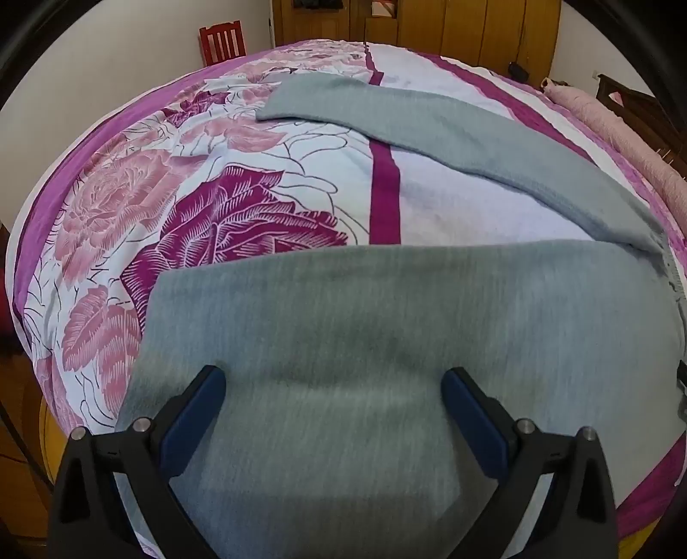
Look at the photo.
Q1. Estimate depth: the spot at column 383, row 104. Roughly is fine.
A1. 20 centimeters

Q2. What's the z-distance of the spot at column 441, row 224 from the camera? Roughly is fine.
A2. 12 centimeters

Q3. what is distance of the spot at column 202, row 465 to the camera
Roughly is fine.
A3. 8 centimeters

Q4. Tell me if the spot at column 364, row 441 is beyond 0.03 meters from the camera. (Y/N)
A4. Y

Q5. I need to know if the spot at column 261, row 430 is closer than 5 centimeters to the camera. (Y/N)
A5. N

